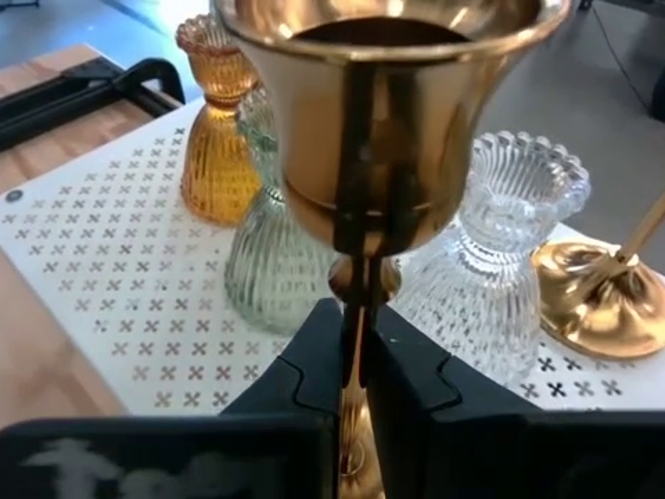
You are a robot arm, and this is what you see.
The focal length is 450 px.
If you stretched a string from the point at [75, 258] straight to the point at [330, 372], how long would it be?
20 cm

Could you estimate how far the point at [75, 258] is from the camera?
22 cm

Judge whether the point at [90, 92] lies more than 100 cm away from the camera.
no

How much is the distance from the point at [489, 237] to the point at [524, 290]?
3 cm

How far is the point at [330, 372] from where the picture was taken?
7 cm

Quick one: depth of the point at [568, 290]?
20 cm

